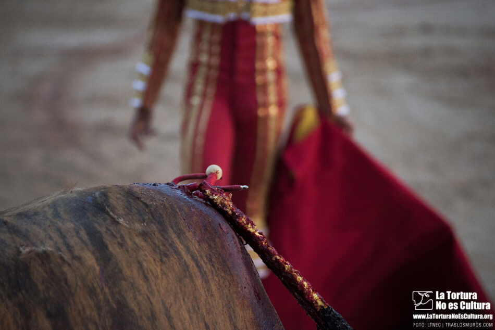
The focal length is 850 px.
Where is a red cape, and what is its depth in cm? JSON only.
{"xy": [357, 235], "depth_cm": 272.5}
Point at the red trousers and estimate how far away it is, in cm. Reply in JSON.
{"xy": [235, 108], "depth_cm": 287.8}
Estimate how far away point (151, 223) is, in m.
1.61
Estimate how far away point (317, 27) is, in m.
3.01
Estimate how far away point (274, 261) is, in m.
1.69
